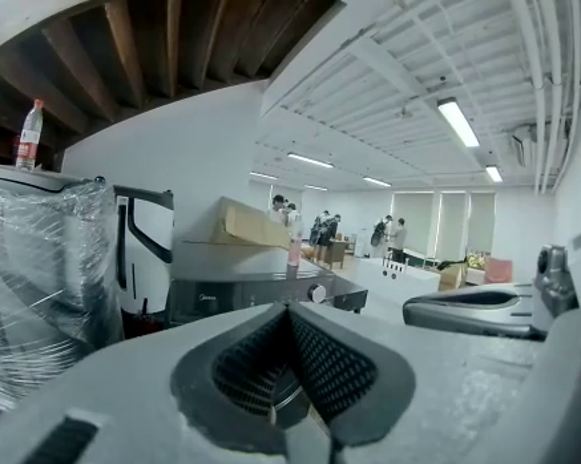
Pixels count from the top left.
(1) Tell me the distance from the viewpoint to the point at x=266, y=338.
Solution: ~0.09 metres
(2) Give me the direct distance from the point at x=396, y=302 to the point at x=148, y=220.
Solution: ~3.84 metres
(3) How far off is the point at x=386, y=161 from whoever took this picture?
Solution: ~4.26 metres
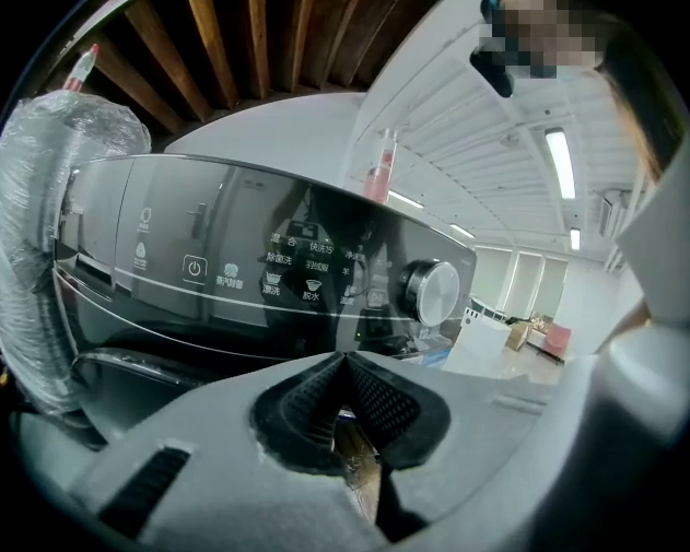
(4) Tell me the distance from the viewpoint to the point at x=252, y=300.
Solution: ~0.10 metres
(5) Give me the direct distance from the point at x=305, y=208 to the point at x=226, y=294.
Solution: ~0.08 metres
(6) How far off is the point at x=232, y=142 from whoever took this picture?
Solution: ~1.00 metres
